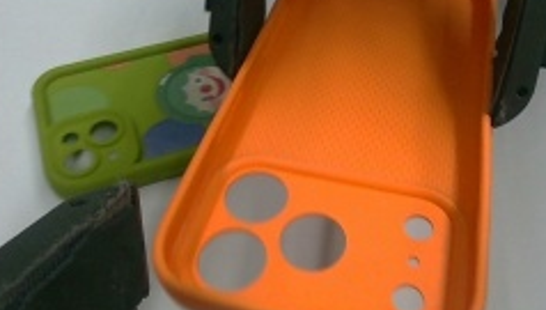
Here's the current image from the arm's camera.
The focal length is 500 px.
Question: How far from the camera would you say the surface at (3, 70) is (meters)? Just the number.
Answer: 0.280

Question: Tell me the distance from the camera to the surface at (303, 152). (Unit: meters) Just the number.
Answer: 0.147

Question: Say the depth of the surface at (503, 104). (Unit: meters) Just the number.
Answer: 0.132

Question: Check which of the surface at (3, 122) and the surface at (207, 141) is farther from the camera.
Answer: surface at (3, 122)

